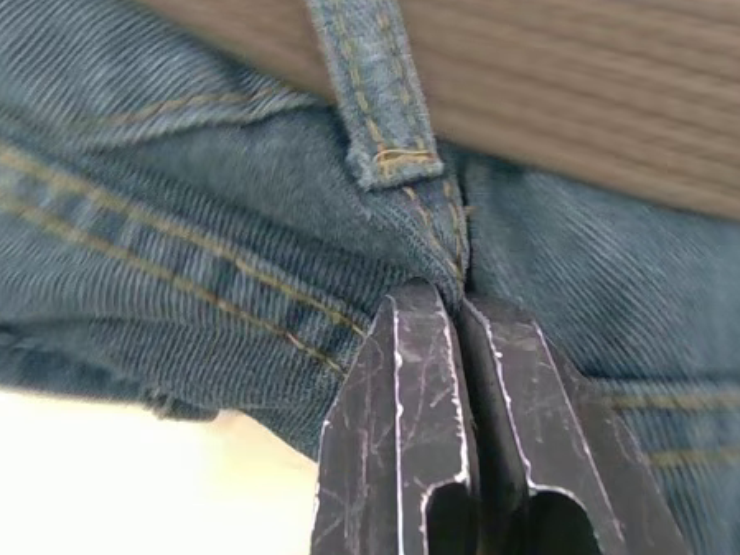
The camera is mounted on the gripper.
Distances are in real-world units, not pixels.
[INFO] distance between point (78, 74) and point (612, 155): 0.090 metres.
[INFO] sensor-to-point (612, 155) distance: 0.101 metres.
[INFO] distance point (398, 285) to point (396, 73): 0.034 metres.
[INFO] distance point (322, 125) to point (661, 397): 0.068 metres.
[INFO] estimated depth of point (78, 74): 0.109 metres.
